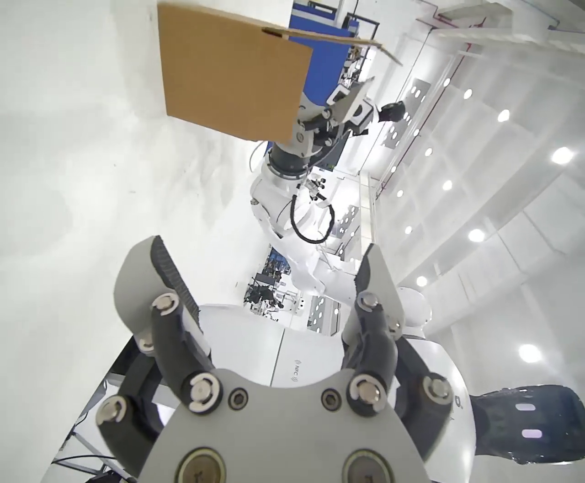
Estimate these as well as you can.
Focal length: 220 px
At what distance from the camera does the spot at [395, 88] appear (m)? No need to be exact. Estimated at 6.39 meters.
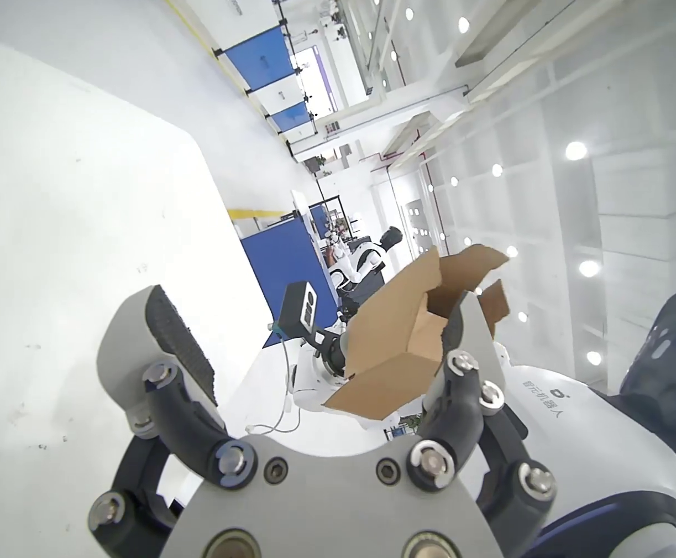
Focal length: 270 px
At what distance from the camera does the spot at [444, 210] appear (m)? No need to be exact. Estimated at 7.71 meters.
